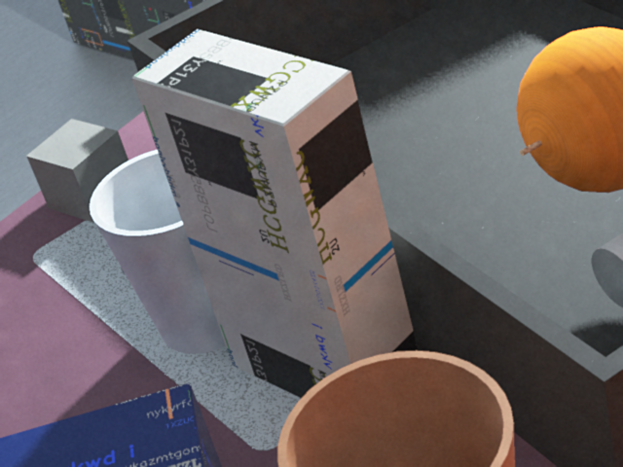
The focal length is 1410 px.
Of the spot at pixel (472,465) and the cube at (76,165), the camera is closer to the spot at pixel (472,465).
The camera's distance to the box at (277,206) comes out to 21.5 inches.
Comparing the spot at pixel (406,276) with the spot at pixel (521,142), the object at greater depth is the spot at pixel (521,142).
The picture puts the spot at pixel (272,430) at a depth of 24.5 inches.
